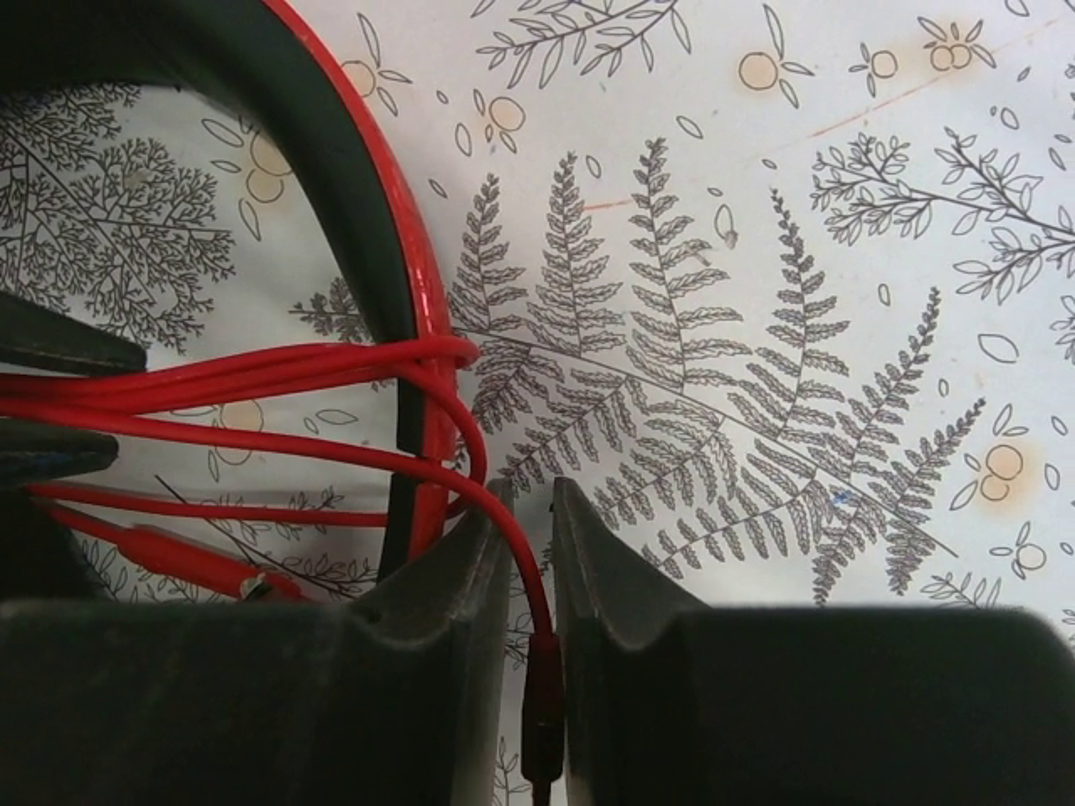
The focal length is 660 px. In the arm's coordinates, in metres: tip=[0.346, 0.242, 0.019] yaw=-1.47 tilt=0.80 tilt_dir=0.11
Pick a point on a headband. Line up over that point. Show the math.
Headband: pixel (361, 187)
Spot straight below the gripper: (532, 491)
Offset right in the picture ≈ -0.029 m
Offset up in the picture ≈ 0.060 m
Picture right, in the arm's axes = (cos(yaw), sin(yaw)) = (cos(-1.47), sin(-1.47)) = (0.101, -0.995)
Picture up, in the arm's axes = (-sin(yaw), cos(yaw)) = (0.995, 0.101)
Move = offset right * picture right + offset up * picture up = -0.029 * (0.101, -0.995) + 0.060 * (0.995, 0.101) = (0.057, 0.035) m
New position = tip + move = (0.346, 0.242) + (0.057, 0.035) = (0.403, 0.277) m
Distance to move = sqrt(0.057^2 + 0.035^2) = 0.067 m
Lined up before the move (within 0.02 m)? 0.067 >= 0.02, so no
